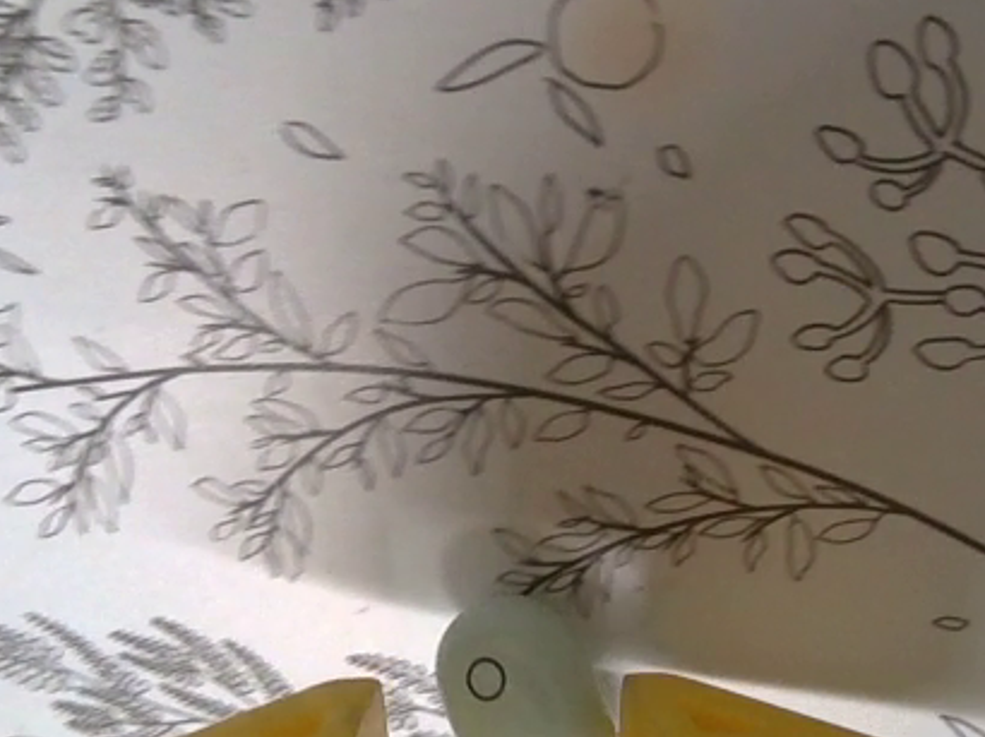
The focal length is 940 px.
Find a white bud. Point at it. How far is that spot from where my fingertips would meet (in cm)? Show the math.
Where the fingertips would meet: pixel (504, 718), depth ≈ 9.3 cm
White bud: pixel (524, 699), depth ≈ 9.5 cm
Ahead = object depth - fingertip depth = 9.5 - 9.3 = 0.2 cm
Right of the fingertips ≈ 0.2 cm
Down from the fingertips ≈ -0.1 cm
Straight-line distance = sqrt(ahead^2 + right^2 + down^2) = sqrt(0.2^2 + 0.2^2 + (-0.1)^2) = 0.3 cm
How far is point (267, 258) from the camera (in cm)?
9.1
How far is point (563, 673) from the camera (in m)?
0.096
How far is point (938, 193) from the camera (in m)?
0.075
